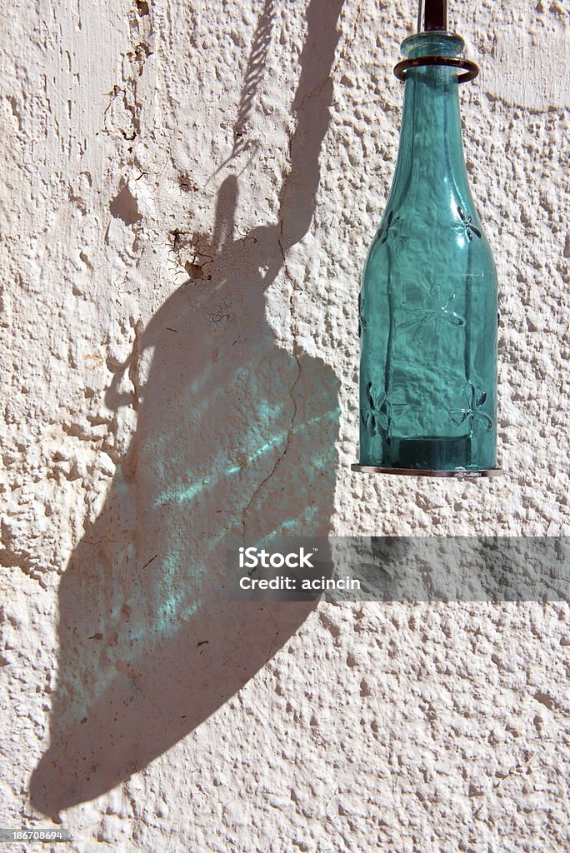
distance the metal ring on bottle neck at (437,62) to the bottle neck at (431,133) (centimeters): 4.6
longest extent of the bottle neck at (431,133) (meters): 0.104
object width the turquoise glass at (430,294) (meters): 0.087
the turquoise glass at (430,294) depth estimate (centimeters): 66.8
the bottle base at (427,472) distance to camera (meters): 0.635
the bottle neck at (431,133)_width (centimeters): 3.9
